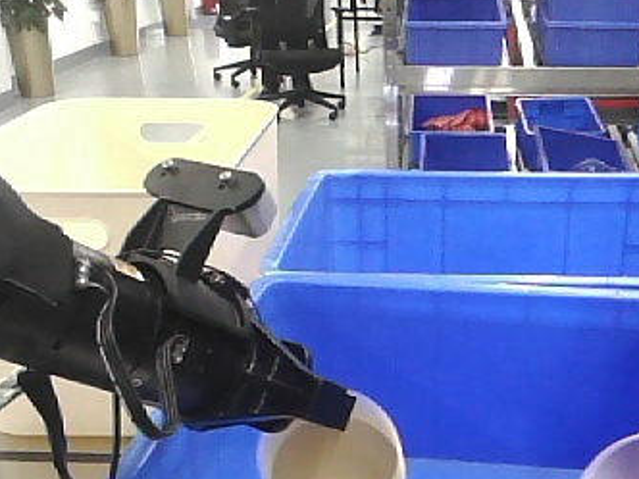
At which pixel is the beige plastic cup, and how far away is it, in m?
(333, 472), 0.601 m
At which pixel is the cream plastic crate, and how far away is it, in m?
(85, 160), 1.083 m
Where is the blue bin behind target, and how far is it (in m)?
(343, 222), 1.053 m
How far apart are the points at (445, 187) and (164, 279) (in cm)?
64.9
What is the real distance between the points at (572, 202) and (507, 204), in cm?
7.1
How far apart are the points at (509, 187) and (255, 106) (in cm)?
29.7
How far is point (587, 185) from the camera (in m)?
1.020
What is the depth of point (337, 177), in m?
1.034
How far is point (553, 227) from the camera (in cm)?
104.2
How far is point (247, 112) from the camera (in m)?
1.057
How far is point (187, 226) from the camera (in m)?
0.438
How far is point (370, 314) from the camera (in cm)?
74.3
